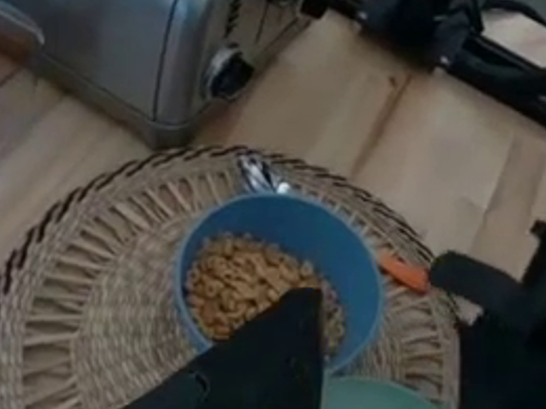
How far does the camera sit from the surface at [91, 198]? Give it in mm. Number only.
588
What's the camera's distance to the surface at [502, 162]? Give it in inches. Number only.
28.5
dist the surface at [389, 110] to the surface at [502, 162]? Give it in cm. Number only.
13.9
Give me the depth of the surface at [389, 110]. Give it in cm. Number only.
73.1
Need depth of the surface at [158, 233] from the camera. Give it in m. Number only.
0.582
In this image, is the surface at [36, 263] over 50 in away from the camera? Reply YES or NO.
NO
